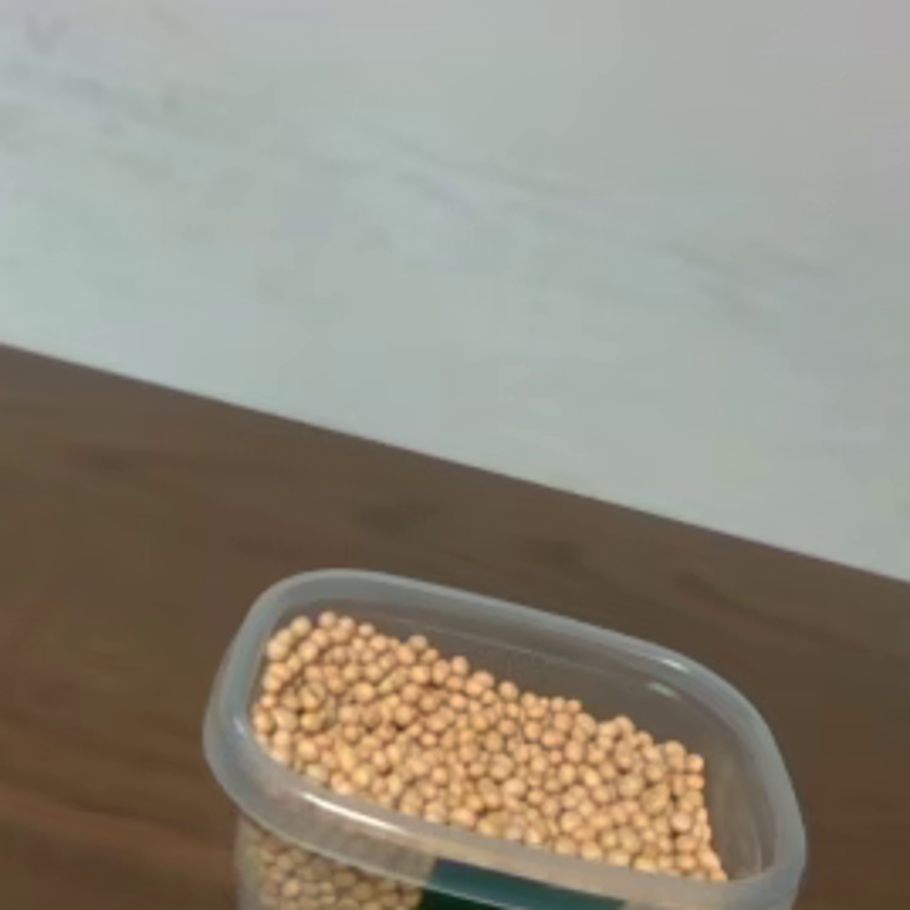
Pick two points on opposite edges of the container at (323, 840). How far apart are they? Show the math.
True span: about 14.7 cm
Opposite edges: (205, 734), (796, 882)
Apparent span = sqrt((796 - 205)^2 + (882 - 734)^2) = 609 px
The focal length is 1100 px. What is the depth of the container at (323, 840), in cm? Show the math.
Depth = focal length * true span / apparent span = 1100 * 14.7 / 609 = 26.6 cm
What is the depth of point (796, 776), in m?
0.446
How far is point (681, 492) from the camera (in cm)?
63.5
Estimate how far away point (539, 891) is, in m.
0.253
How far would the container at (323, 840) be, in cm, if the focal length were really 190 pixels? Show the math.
Depth = focal length * true span / apparent span = 190 * 14.7 / 609 = 4.6 cm
